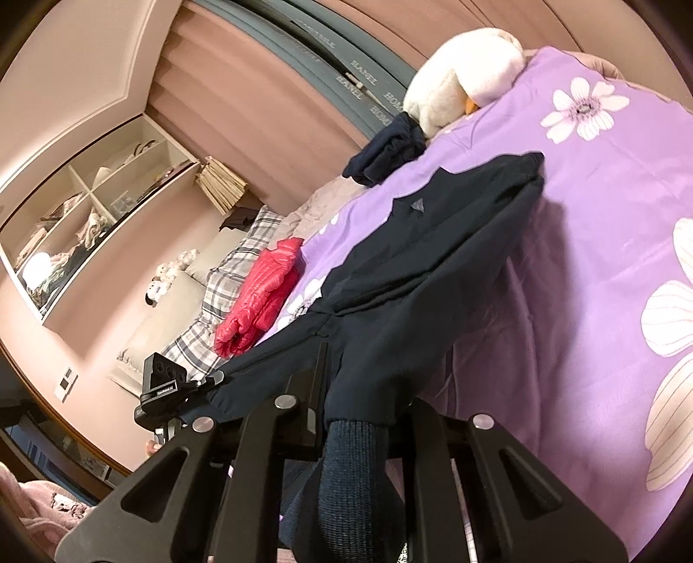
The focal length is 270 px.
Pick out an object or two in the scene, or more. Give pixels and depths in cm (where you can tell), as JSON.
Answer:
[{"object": "ribbed band", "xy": [351, 477]}, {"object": "red puffer jacket", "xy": [260, 290], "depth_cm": 97.2}]

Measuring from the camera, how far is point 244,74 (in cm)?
118.2

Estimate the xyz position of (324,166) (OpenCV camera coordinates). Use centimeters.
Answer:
(-11.5, -74.6, 158.9)

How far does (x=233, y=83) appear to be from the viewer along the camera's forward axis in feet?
4.076

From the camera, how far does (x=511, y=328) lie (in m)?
0.209

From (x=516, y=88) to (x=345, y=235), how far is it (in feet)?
2.389

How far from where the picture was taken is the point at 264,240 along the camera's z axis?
4.917 ft

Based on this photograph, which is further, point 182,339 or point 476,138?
point 182,339

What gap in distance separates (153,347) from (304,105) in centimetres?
161.0

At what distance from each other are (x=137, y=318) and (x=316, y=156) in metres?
1.592

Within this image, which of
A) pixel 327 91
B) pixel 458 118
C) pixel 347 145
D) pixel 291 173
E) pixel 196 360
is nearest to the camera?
pixel 458 118

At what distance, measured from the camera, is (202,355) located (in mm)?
1057

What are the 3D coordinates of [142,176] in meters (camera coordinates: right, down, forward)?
(-1.546, -0.829, 1.516)

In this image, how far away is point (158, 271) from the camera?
1509 millimetres

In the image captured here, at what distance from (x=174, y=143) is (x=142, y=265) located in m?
0.985

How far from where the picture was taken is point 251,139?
1.558 meters

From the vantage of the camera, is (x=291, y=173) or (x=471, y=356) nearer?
(x=471, y=356)

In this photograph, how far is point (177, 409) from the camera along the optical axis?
0.304 meters
